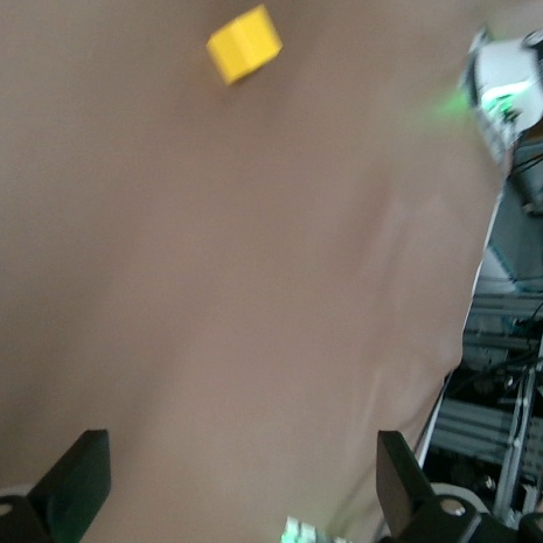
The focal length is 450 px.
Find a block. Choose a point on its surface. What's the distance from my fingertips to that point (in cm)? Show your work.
Where the fingertips would meet: pixel (245, 439), depth ≈ 16.4 cm
Block: pixel (244, 43), depth ≈ 49.3 cm
Forward = object depth − fingertip depth = 49.3 − 16.4 = 32.9 cm
Right of the fingertips ≈ -2.1 cm
Down from the fingertips ≈ -30.8 cm
Total distance = √(forward² + right² + down²) = √(32.9² + (-2.1)² + (-30.8)²) = 45.1 cm
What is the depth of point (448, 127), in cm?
85.9
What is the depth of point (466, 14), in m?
0.92
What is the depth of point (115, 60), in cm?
43.9
